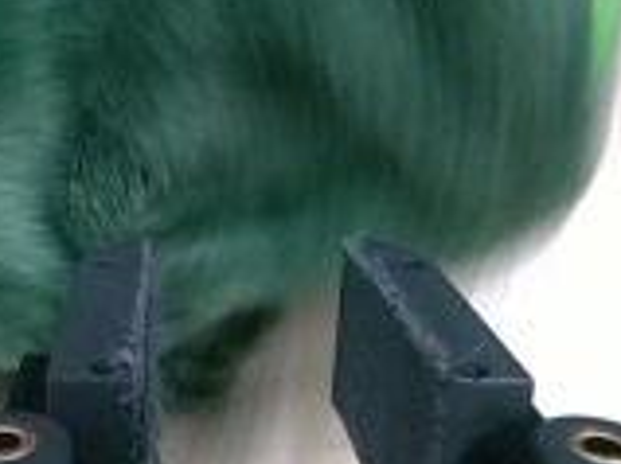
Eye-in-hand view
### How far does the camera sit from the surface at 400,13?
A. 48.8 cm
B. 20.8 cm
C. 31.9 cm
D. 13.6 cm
D

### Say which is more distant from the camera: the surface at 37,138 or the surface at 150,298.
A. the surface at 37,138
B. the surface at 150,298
A

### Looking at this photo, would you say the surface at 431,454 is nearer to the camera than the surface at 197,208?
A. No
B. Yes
B

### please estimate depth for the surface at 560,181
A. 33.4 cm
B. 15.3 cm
B

